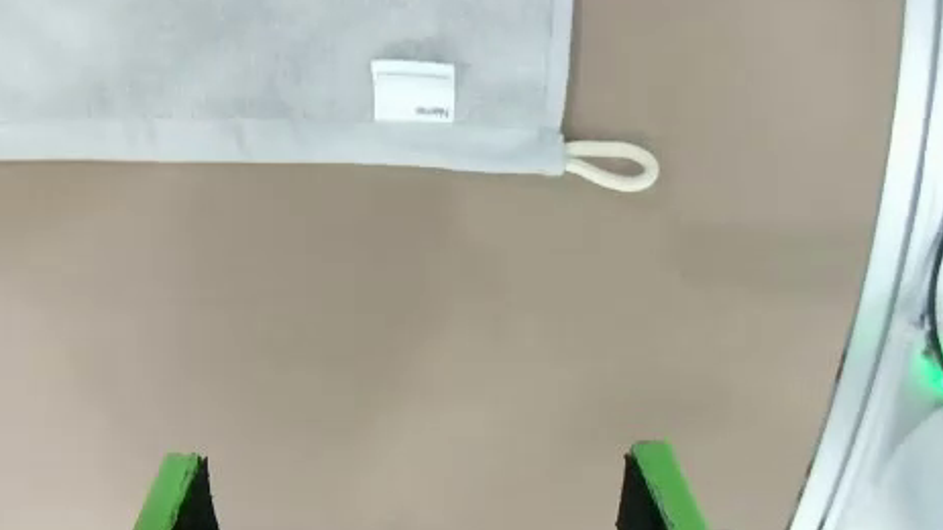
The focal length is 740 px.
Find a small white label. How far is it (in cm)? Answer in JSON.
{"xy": [414, 90], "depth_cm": 27.6}
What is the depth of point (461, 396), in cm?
31.4
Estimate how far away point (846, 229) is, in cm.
27.5
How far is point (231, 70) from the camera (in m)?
0.279
